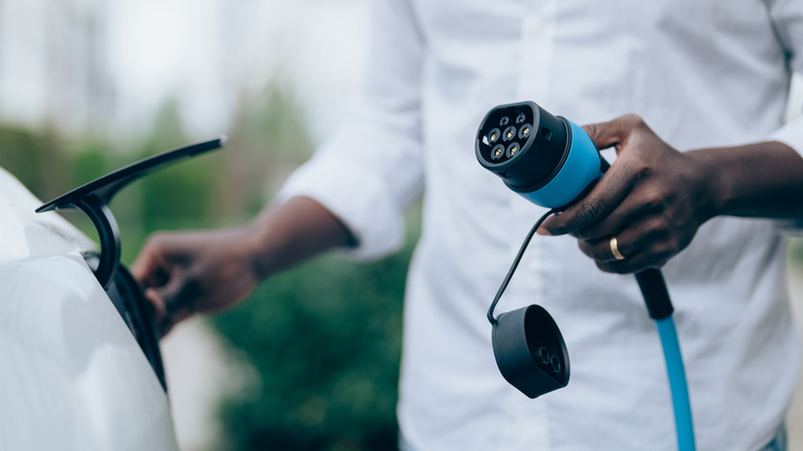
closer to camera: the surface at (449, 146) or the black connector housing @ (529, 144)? the black connector housing @ (529, 144)
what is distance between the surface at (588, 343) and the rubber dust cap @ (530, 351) 204 mm
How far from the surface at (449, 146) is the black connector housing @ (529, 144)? 350 mm
